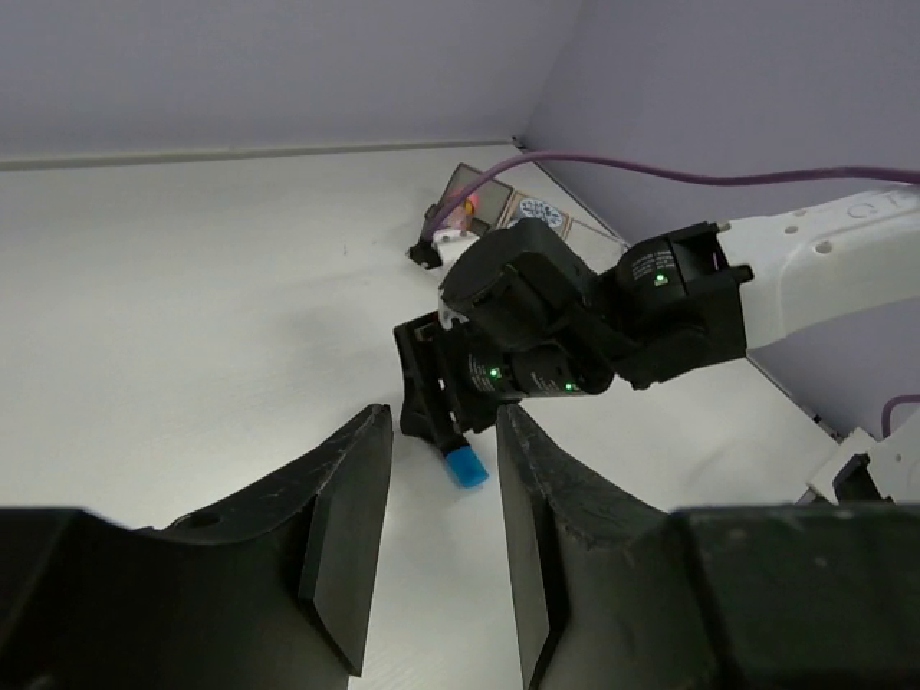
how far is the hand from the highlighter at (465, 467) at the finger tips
32.4 centimetres

